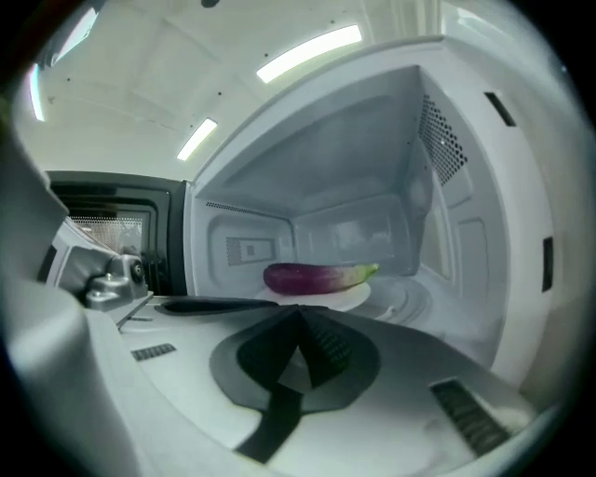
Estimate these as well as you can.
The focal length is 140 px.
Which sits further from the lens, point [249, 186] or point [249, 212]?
Point [249, 212] is deeper.
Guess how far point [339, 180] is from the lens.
I'd say 20.4 centimeters.
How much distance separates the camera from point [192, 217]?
The camera is 17.9 centimeters from point [192, 217].
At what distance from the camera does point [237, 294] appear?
Its depth is about 23.3 centimeters.
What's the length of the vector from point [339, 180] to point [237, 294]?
roughly 26.2 centimeters
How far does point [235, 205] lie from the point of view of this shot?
About 24.0 centimeters from the camera.
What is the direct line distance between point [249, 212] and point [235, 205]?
Roughly 3.5 centimeters.
